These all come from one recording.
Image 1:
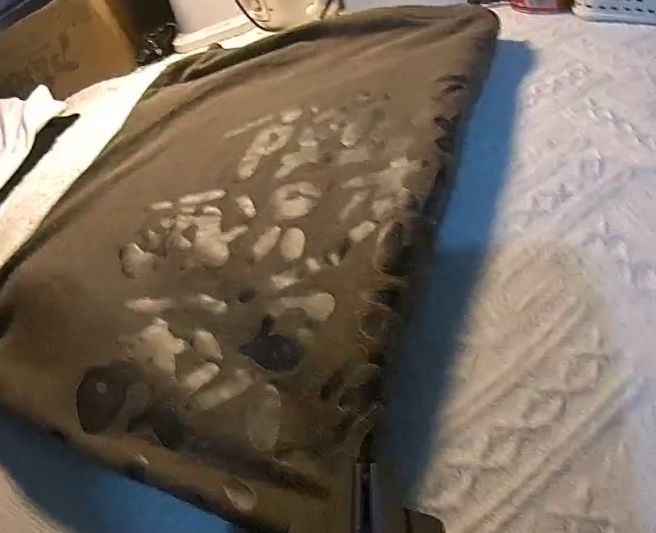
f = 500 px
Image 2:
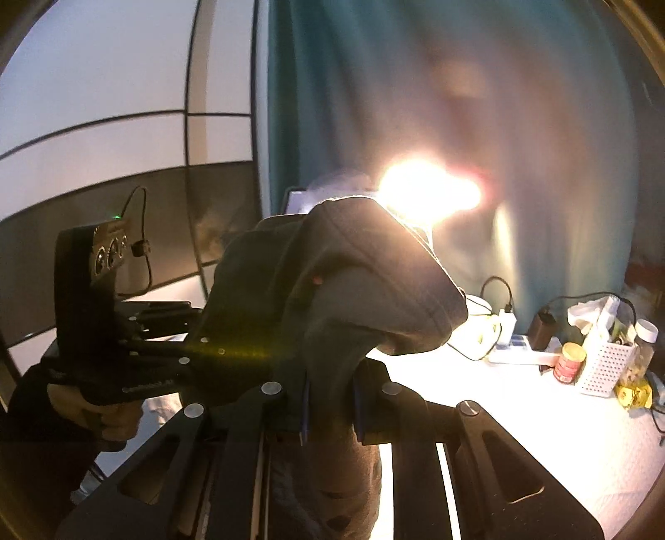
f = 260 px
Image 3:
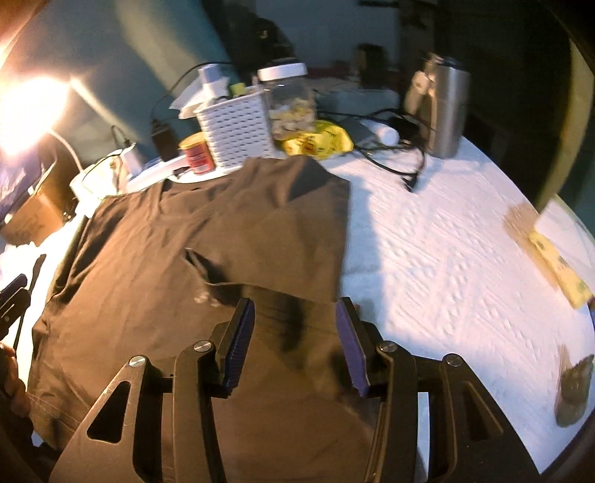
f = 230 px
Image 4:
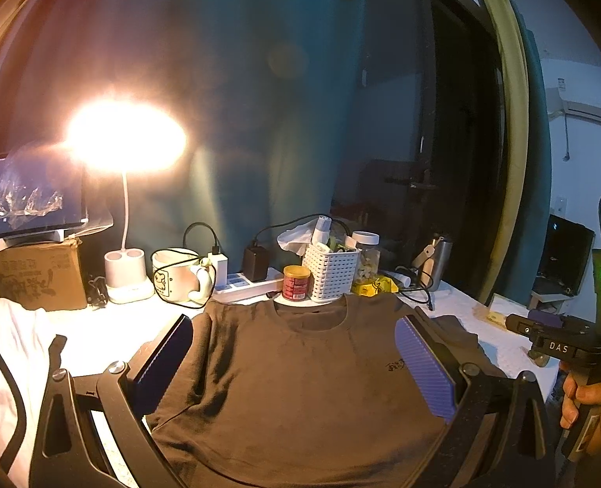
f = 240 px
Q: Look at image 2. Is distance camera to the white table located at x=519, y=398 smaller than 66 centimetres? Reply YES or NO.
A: YES
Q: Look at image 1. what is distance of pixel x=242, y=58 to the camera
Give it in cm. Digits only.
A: 35.2
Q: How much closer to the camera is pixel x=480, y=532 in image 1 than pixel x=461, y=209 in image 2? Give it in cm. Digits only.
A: 30.2
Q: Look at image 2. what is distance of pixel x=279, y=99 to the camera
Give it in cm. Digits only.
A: 52.0
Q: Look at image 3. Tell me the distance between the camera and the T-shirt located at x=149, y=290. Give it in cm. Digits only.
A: 20.6
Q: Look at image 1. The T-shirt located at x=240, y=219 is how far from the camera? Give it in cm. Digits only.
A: 21.0
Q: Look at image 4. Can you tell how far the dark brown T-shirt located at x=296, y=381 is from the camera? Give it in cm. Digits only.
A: 28.3
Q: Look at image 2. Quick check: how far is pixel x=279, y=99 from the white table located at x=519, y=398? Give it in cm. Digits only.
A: 80.5
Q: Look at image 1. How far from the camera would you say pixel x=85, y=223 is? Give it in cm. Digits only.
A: 23.7
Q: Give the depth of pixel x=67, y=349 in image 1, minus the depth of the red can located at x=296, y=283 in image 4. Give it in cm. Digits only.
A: -31.1
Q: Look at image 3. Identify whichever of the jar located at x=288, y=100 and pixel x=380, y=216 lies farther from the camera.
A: jar located at x=288, y=100
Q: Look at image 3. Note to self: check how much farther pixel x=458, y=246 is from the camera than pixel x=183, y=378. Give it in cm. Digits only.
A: 13.0
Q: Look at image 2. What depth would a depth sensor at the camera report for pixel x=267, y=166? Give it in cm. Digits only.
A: 60.4
